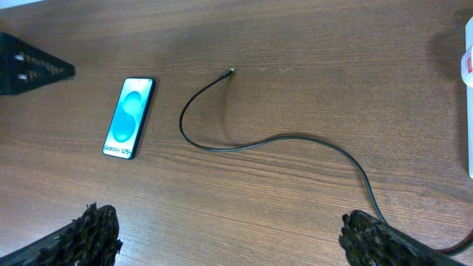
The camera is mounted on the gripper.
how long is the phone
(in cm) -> 15.9 cm
